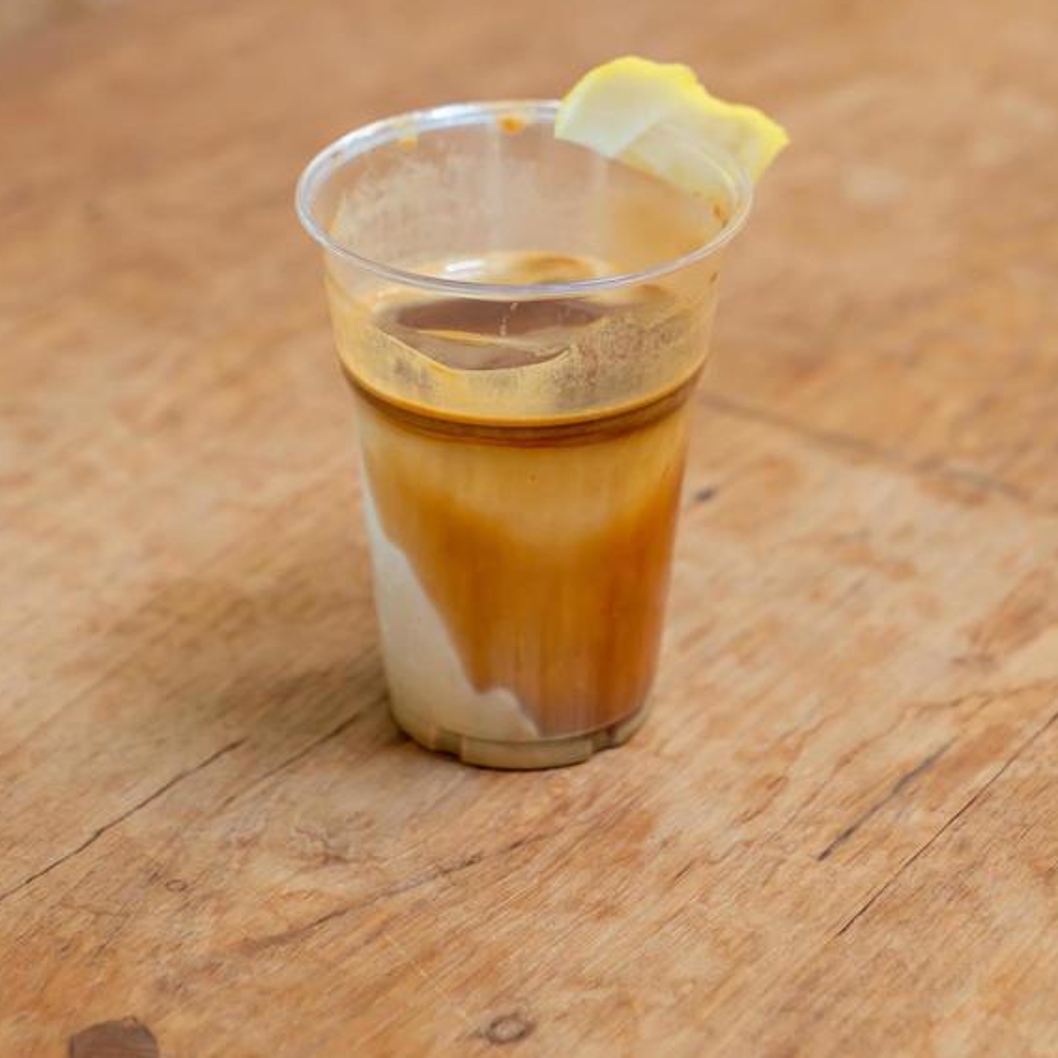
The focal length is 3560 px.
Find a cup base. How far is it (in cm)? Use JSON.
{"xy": [518, 748], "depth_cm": 74.0}
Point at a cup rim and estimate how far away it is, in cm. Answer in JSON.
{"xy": [468, 120], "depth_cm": 78.1}
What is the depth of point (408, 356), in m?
0.714
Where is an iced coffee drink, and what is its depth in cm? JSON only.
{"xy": [518, 412], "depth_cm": 71.1}
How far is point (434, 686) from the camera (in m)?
0.740
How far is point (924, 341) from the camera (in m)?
0.911
